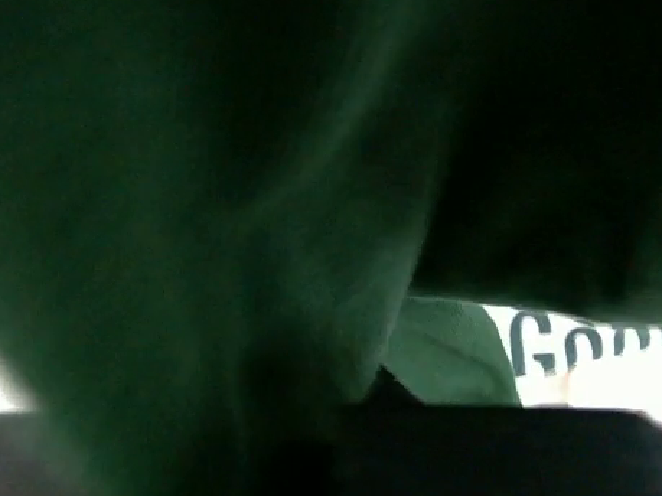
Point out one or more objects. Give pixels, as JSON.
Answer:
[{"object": "t-shirt", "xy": [222, 189]}]

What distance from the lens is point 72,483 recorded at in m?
0.037

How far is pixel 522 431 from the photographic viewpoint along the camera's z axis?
34 millimetres

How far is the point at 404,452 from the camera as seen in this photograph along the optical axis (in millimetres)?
33

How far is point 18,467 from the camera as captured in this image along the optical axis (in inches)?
1.28
